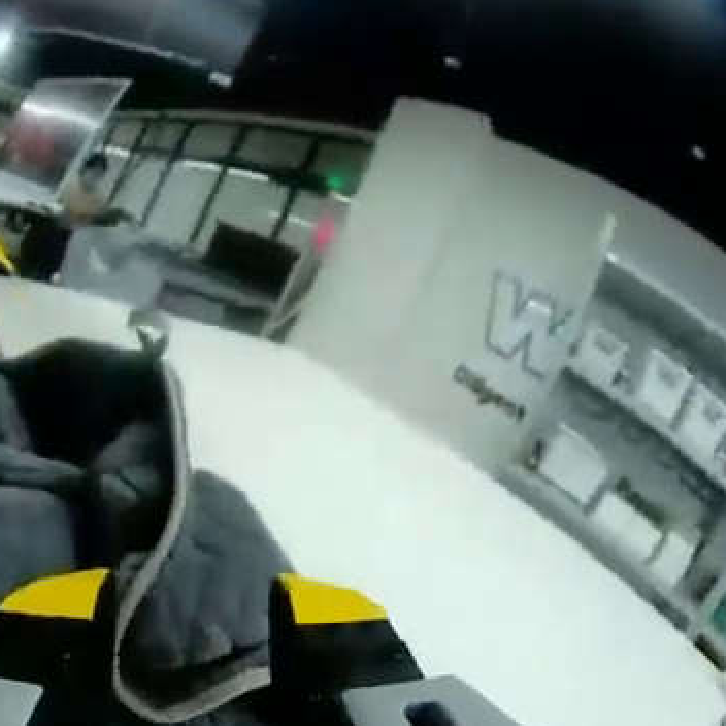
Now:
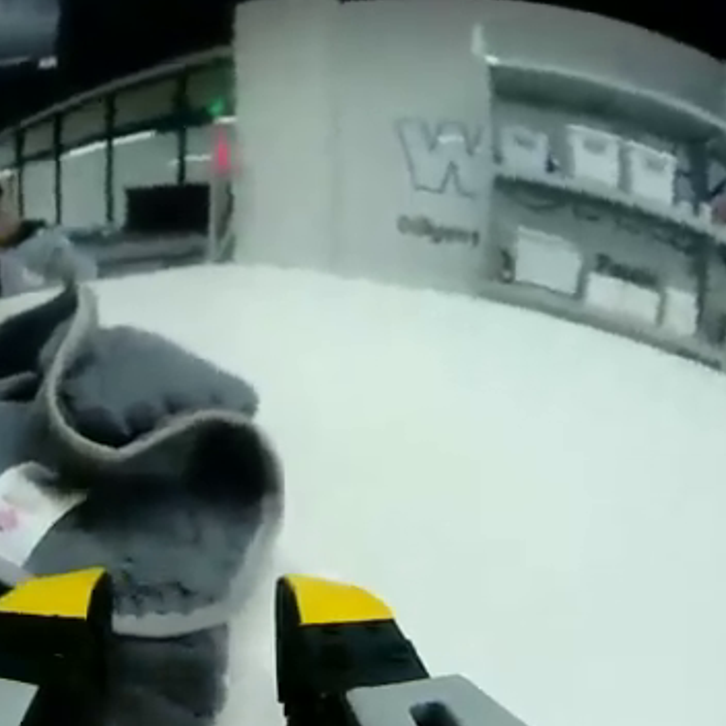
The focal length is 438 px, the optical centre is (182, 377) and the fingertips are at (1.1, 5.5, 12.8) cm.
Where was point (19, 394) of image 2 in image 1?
[62, 489]
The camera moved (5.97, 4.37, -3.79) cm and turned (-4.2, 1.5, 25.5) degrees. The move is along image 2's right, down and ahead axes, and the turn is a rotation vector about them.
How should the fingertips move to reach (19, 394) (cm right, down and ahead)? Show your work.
In image 1: (62, 489)
Lens distortion: small
Corrected for the turn = (62, 489) rotated by (4.2, -1.5, -25.5) degrees = (105, 499)
Disparity in y = 499 - 394 = 105 px
Pixels from centre = 499 - 377 = 122 px
Depth = (focal length × move down - pixels from centre × move ahead) / disparity = (438 × 4.37 - 122 × (-3.79)) / 105 = (1914.06 - (-462.38)) / 105 = 2376.44 / 105 = 22.6 cm
Right of the camera ≈ -8.9 cm
Down from the camera ≈ 0.9 cm
Offset = (right, down, depth) - fingertips = (-8.9, 0.9, 22.6) - (1.1, 5.5, 12.8) = (-10.0, -4.6, 9.8) cm
Would the fingertips close on that exact spot? no
